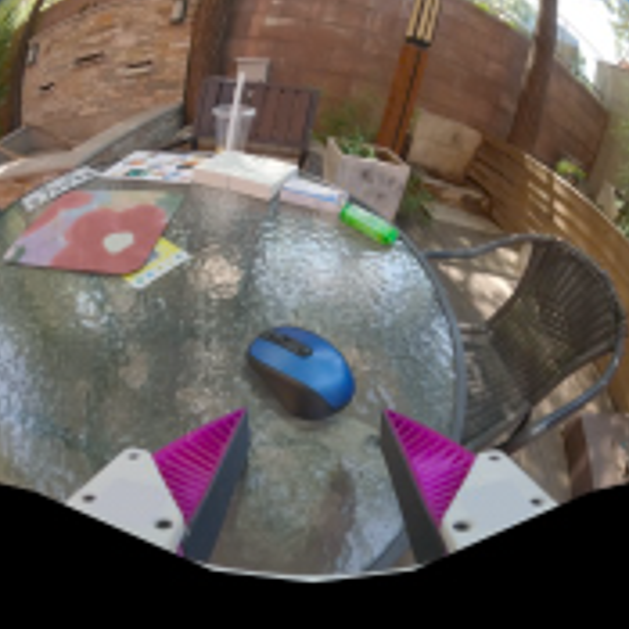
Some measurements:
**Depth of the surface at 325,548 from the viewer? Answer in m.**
0.16

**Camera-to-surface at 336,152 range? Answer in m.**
1.59

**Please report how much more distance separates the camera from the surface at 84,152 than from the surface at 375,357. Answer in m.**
0.94

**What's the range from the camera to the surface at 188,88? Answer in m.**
2.23

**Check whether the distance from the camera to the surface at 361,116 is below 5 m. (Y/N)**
Y

